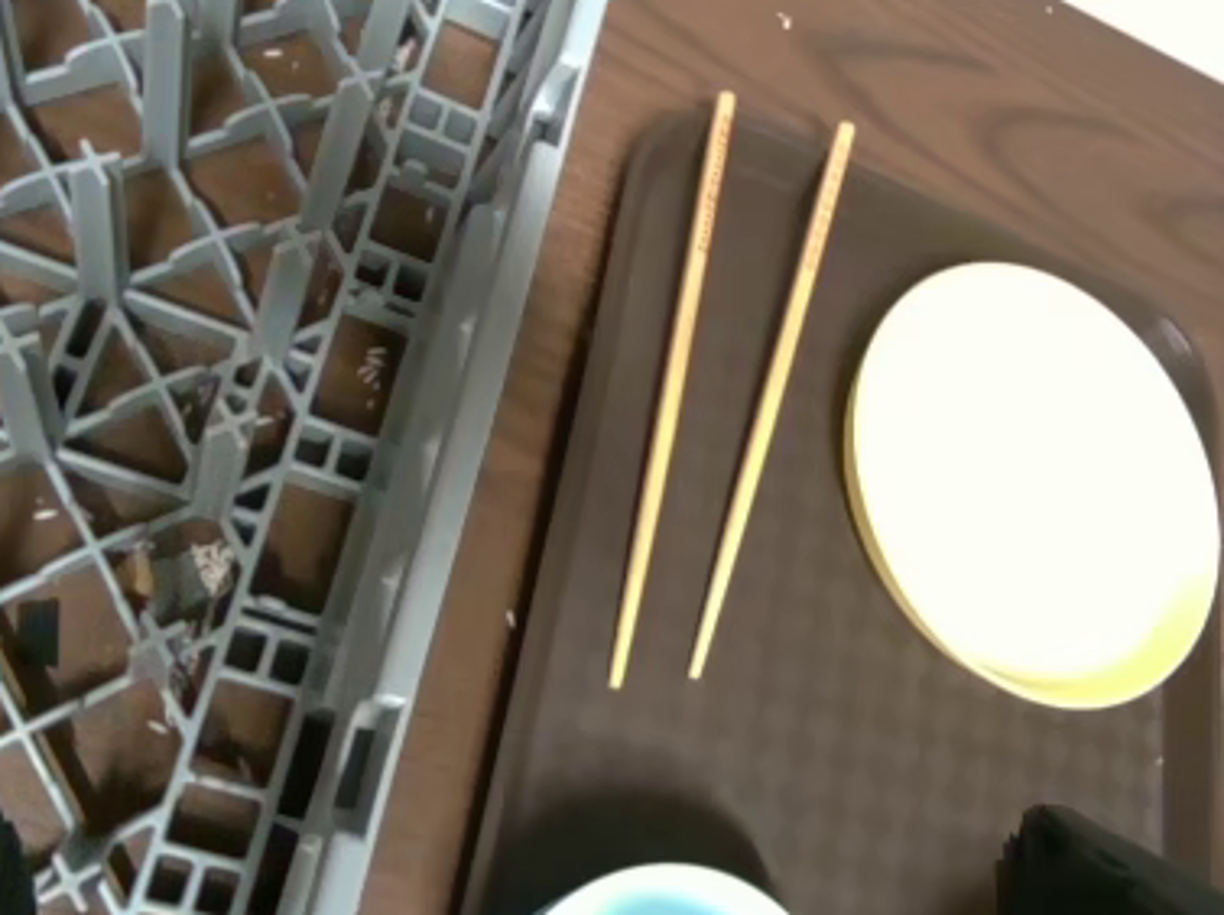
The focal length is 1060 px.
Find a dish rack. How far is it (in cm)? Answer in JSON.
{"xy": [8, 206], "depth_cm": 32.2}
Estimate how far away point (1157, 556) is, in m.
0.45
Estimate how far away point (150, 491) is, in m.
0.32
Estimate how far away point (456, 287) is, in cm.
31.7
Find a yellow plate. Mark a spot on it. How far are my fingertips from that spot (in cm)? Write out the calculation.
Where the fingertips would meet: pixel (501, 857), depth ≈ 9.5 cm
Yellow plate: pixel (1027, 468), depth ≈ 44.3 cm
Ahead = object depth - fingertip depth = 44.3 - 9.5 = 34.8 cm
Right of the fingertips ≈ 21.8 cm
Down from the fingertips ≈ -4.0 cm
Distance = sqrt(ahead^2 + right^2 + down^2) = sqrt(34.8^2 + 21.8^2 + (-4.0)^2) = 41.3 cm
